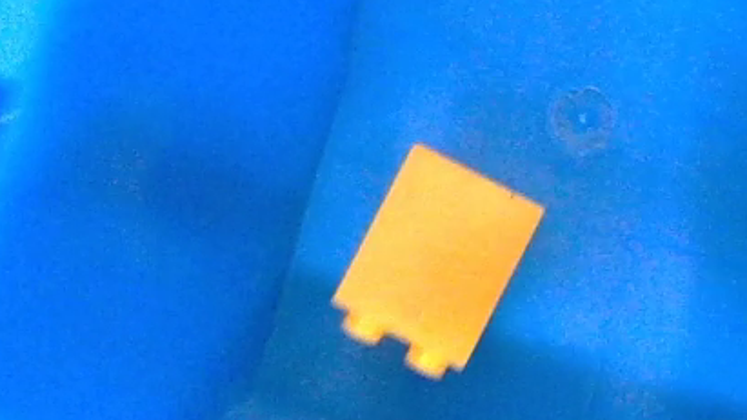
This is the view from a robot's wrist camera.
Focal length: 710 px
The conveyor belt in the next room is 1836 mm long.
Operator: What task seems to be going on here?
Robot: The camera seems to be looking down at a toy brick, possibly to pick it up.
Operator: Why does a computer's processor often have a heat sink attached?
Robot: It draws heat away so the processor doesn't overheat.
Operator: How wide is the orange brick at (437,257), for grasping purposes?
Robot: 1.2 inches
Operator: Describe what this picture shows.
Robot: A yellow-orange toy building brick with two visible studs lies on a smooth blue surface that looks like the inside of a bin or tray.
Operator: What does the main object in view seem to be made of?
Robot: It seems to be made of plastic.
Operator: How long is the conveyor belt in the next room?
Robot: 1836 mm
